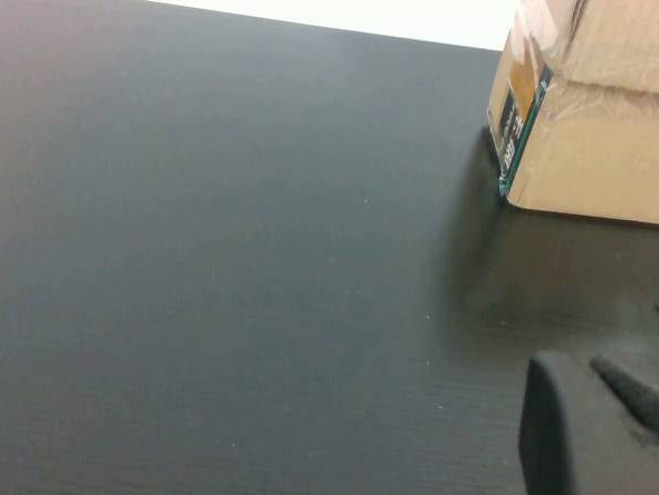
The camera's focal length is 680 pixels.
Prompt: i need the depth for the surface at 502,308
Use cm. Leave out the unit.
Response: 32.2

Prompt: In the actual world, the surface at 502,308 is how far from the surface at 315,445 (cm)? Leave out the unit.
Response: 12.1

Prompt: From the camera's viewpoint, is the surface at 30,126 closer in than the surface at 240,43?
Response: Yes.

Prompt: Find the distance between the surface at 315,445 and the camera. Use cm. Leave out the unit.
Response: 25.0

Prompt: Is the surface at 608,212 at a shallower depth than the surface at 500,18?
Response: Yes.

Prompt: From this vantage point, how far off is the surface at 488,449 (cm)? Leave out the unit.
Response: 26.0

